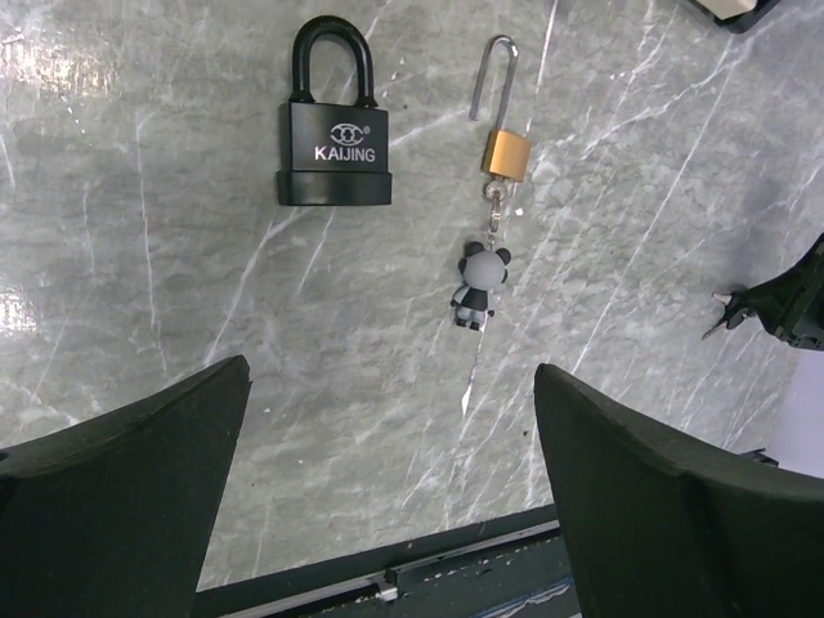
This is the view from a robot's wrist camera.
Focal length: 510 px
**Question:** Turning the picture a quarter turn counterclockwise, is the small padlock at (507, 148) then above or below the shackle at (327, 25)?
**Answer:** above

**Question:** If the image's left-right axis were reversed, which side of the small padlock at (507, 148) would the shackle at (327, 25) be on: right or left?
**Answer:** right

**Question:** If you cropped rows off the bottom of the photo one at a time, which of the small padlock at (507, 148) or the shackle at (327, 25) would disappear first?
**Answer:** the small padlock

